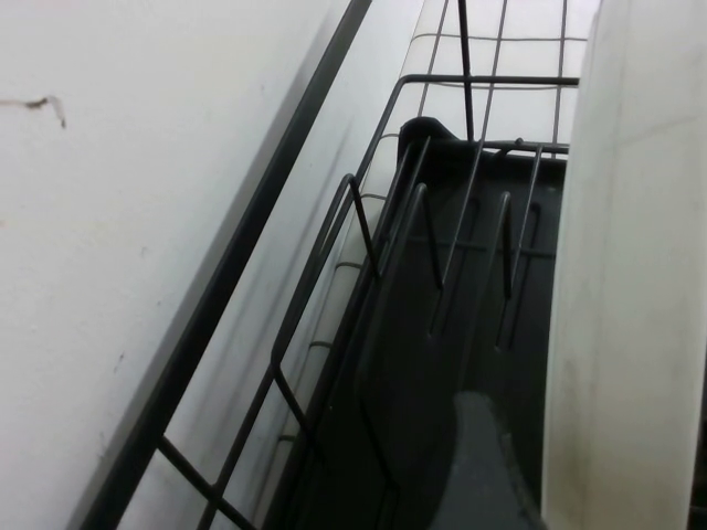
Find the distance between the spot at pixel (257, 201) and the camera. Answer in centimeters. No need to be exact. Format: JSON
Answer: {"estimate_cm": 21}
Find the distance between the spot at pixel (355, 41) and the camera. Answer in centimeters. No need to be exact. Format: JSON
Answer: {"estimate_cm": 33}
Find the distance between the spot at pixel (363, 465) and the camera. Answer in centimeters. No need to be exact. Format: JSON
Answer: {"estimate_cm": 26}
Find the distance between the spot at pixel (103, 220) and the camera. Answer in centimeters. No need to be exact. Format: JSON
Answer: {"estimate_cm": 16}
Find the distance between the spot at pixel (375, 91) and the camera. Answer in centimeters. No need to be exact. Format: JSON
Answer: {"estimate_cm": 37}
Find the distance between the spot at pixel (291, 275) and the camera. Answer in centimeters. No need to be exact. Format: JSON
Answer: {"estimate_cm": 28}
